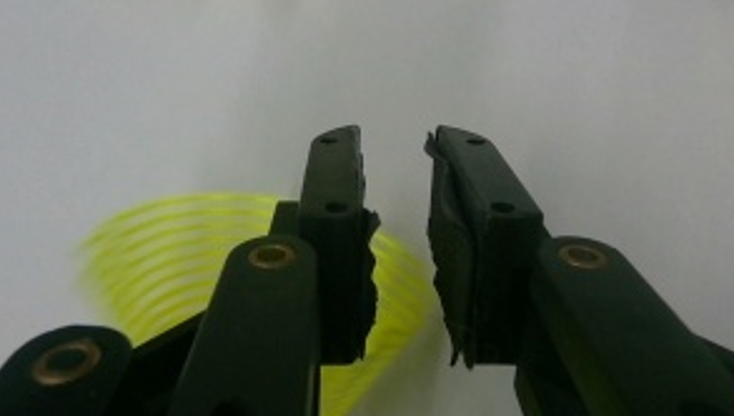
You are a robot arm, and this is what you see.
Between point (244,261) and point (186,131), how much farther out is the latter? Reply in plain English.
That's about 3.4 inches.
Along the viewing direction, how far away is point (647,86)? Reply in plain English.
Looks like 5.1 inches.
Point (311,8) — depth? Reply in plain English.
Roughly 6.1 inches.
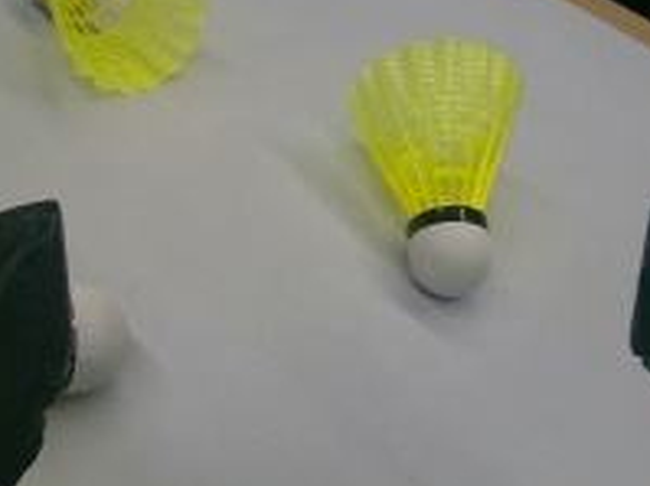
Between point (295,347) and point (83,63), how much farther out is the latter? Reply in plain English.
That's about 1.9 inches.
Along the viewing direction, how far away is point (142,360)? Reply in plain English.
Looks like 7.5 inches.
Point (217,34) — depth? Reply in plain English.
Roughly 12.4 inches.
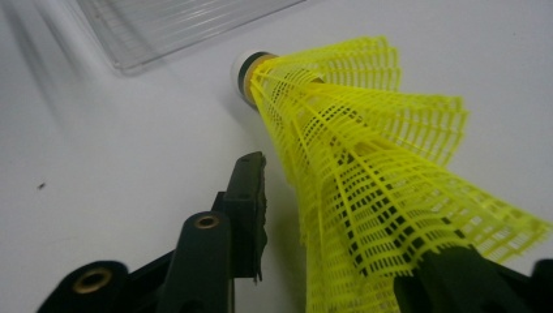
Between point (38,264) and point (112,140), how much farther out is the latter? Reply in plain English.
That's about 1.4 inches.
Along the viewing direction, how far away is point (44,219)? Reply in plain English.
Looks like 4.6 inches.
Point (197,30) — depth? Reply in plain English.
Roughly 7.8 inches.
